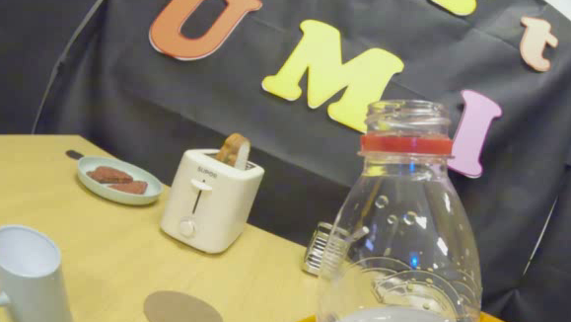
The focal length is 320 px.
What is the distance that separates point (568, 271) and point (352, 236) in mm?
1084

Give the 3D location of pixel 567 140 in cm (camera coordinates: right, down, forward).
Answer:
(101.2, -11.6, 85.6)

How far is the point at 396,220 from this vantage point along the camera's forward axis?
0.300ft

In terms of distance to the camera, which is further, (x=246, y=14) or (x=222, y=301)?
(x=246, y=14)

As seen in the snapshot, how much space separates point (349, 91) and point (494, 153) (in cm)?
51.9

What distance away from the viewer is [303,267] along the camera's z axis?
0.563 meters

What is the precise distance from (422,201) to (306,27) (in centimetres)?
93.5

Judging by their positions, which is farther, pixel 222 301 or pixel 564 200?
pixel 564 200

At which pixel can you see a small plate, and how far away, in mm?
(118, 179), 629 mm

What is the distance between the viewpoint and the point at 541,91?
0.868 metres

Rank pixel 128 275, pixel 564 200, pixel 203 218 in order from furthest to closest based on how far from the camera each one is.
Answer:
1. pixel 564 200
2. pixel 203 218
3. pixel 128 275

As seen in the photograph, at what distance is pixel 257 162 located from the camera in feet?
2.845

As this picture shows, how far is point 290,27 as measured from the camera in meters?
0.899

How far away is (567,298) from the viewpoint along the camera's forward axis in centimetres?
62.3

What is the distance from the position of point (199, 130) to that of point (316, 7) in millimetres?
538

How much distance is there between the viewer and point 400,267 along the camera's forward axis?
3.44 inches

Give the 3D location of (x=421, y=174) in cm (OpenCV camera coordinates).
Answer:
(4.2, 0.4, 9.3)

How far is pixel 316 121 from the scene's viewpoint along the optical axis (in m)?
0.876
